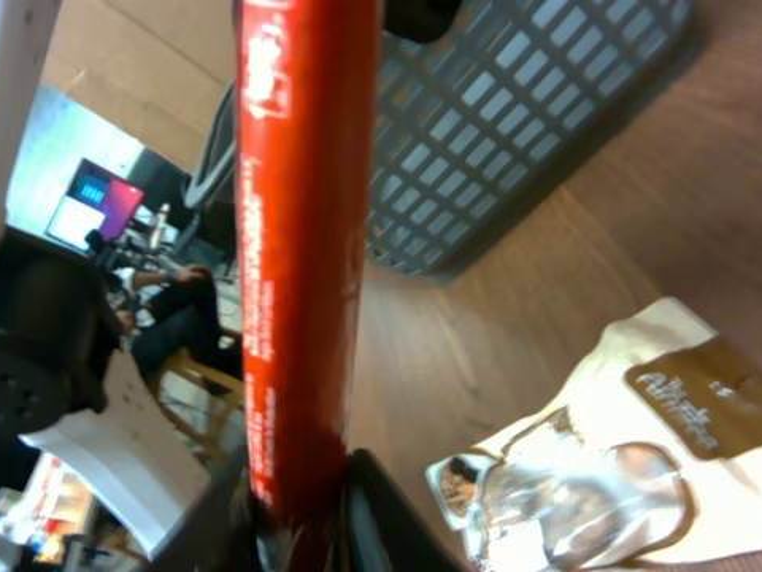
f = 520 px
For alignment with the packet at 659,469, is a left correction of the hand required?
no
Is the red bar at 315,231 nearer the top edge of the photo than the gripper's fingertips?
yes
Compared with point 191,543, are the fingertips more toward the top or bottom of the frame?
top
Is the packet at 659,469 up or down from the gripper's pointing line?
down
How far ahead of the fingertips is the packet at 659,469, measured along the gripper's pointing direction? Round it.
15cm
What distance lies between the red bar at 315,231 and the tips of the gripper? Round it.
5cm
